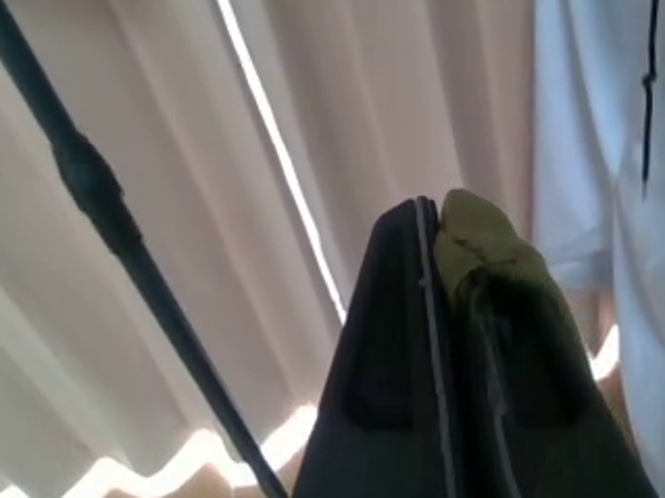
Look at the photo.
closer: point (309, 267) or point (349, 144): point (349, 144)
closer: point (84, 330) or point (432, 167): point (432, 167)
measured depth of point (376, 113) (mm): 719
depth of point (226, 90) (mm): 680
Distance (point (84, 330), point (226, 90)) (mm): 403
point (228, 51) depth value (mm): 651
